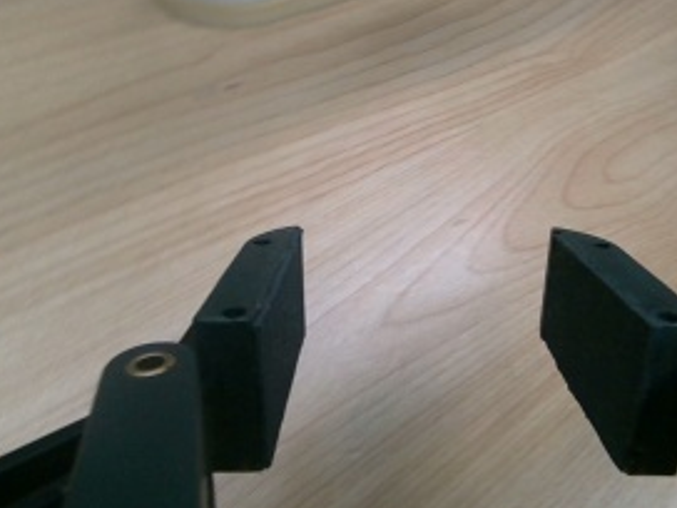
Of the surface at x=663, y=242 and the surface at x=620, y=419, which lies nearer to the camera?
the surface at x=620, y=419

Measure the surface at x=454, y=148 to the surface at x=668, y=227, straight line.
about 7.4 centimeters

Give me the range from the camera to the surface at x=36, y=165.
about 16.7 centimeters

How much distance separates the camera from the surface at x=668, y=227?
about 16.7 centimeters

